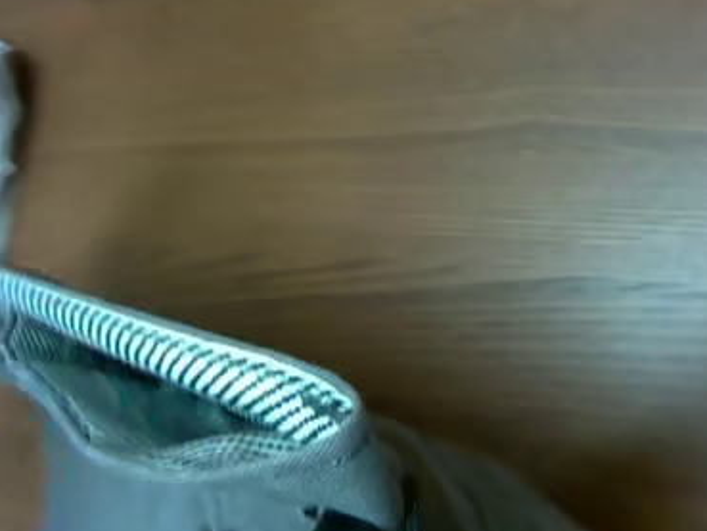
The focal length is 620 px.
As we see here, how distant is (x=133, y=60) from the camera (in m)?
0.607

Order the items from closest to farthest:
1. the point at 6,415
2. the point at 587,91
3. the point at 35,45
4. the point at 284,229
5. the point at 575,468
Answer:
the point at 575,468 → the point at 587,91 → the point at 284,229 → the point at 6,415 → the point at 35,45

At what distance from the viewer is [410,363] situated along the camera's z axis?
43.0 centimetres

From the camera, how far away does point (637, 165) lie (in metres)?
0.374

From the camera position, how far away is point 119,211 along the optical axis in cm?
58.9

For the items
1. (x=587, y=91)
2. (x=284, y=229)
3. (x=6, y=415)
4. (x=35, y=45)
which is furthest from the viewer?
(x=35, y=45)

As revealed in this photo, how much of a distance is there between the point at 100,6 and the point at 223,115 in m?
0.217

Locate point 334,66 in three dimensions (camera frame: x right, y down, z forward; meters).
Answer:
(-0.014, -0.157, 0.494)

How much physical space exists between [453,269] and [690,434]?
0.176 meters

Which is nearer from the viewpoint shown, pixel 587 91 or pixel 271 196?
pixel 587 91

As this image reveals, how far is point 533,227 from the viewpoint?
1.316 feet

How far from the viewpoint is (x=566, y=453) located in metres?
0.374

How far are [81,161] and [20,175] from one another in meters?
0.092

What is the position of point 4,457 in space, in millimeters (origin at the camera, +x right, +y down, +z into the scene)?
(-340, 188, 623)

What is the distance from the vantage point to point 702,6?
36.8cm

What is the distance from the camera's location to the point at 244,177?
0.522 metres

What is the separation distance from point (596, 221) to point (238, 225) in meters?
0.282

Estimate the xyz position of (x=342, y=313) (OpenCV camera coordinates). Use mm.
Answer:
(-7, 36, 462)

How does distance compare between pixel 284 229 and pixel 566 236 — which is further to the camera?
pixel 284 229

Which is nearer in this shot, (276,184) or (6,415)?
(276,184)

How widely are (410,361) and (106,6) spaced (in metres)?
0.479

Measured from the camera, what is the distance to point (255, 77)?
530mm

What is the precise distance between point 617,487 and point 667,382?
6.9 centimetres
